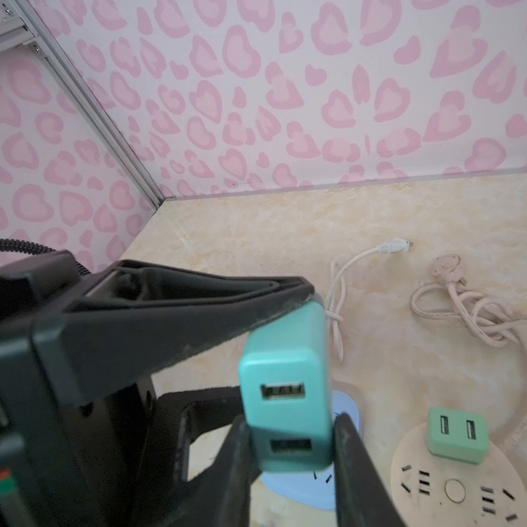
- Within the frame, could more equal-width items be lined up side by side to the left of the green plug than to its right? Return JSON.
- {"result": "yes"}
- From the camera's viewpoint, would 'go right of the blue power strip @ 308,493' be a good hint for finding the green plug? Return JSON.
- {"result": "yes"}
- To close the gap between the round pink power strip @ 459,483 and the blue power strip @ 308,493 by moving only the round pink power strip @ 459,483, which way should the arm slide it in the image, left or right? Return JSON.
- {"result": "left"}
